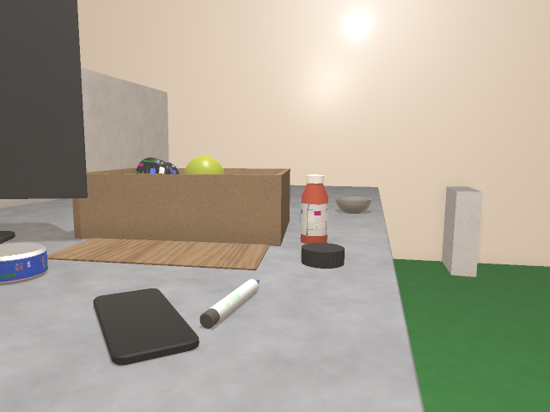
Question: Can you see whether the phone seen at (142, 326) or the cap seen at (322, 255) is farther from the camera? Answer in a sentence.
Answer: The cap is further away.

Question: Does the can seen at (9, 263) fall at a range of less than 70 cm from the camera? Reply YES or NO.
Answer: YES

Question: How far is the bottle seen at (314, 211) from where the picture was taken in cm? Tell me briefly.
Answer: 70.1 cm from the camera.

Question: Which one is less deep in the scene, the point at (357, 275) or the point at (259, 171)? Tell me briefly.
Answer: The point at (357, 275).

Question: Is the point at (36, 209) at less than 200 cm from the camera? Reply YES or NO.
Answer: YES

Question: Quick one: depth of the point at (454, 372) in cm? Tell me briefly.
Answer: 155.0 cm or so.

Question: Could you tell me how far apart the can seen at (9, 263) and the phone seen at (142, 326) really are in cm? Answer in a sentence.
Answer: That's roughly 23.6 cm.

